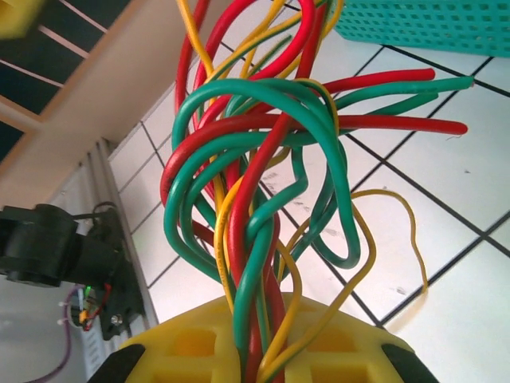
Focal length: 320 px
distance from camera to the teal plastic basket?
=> I'd estimate 0.240 m.
